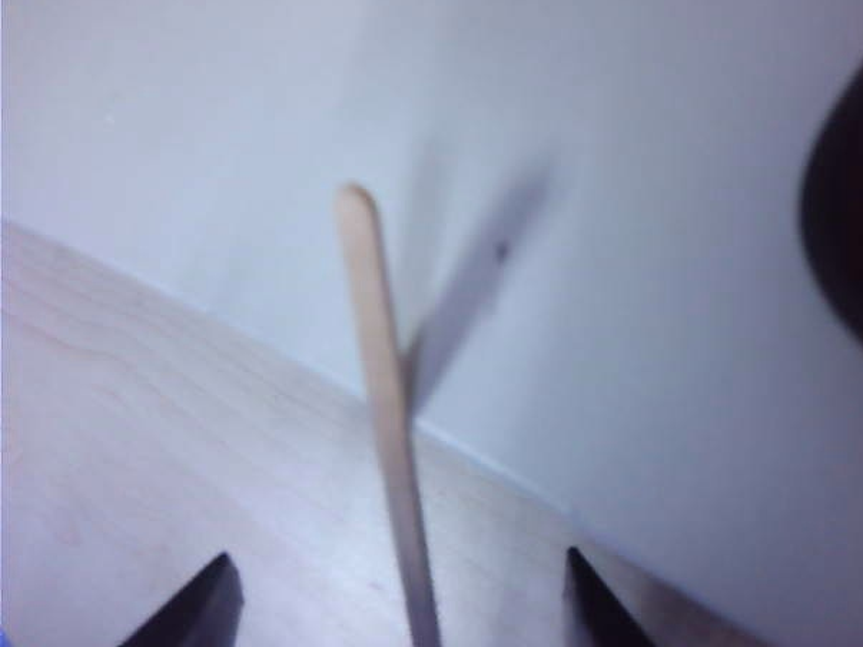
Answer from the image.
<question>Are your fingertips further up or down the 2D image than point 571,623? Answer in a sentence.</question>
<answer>The fingertips are further up in the 2D image.</answer>
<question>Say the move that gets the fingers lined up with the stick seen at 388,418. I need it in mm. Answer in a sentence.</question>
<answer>For a straight-on approach to the stick seen at 388,418, shift the end effector 1 millimetre left and 28 millimetres up.</answer>
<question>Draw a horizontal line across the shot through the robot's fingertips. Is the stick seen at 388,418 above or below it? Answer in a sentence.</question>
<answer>In the shot, the stick seen at 388,418 is above the robot's fingertips.</answer>
